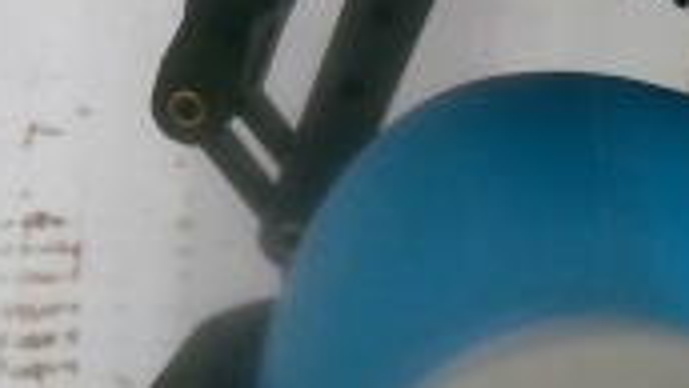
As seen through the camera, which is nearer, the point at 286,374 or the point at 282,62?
the point at 286,374

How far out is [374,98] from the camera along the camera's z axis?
0.121 meters

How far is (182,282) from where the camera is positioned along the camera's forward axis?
335mm

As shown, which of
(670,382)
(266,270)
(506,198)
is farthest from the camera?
(266,270)

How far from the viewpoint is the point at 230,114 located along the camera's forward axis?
0.413 feet

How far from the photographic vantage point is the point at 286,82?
0.340 m

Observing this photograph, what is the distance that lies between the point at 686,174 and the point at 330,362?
0.035 m

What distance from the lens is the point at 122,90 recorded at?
34.7 centimetres

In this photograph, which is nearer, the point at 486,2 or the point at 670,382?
the point at 670,382

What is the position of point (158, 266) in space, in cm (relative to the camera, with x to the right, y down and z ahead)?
(-7.0, 2.8, 33.7)

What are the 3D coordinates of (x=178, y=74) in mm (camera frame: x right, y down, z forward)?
(-22, -16, 124)

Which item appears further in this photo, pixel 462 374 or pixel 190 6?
pixel 190 6

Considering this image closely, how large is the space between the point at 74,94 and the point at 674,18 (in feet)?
0.753

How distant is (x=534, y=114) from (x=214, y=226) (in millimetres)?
265

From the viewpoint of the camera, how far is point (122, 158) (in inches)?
13.54

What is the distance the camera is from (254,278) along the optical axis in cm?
33.2

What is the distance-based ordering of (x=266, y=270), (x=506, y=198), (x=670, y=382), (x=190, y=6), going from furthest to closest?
1. (x=266, y=270)
2. (x=190, y=6)
3. (x=506, y=198)
4. (x=670, y=382)

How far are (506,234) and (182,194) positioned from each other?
27.8 cm

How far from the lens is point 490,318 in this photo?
0.066 m

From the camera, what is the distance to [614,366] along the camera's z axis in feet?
0.175

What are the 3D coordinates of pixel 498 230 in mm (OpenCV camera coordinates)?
(13, 3, 71)

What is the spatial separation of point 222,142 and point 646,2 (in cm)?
24.7
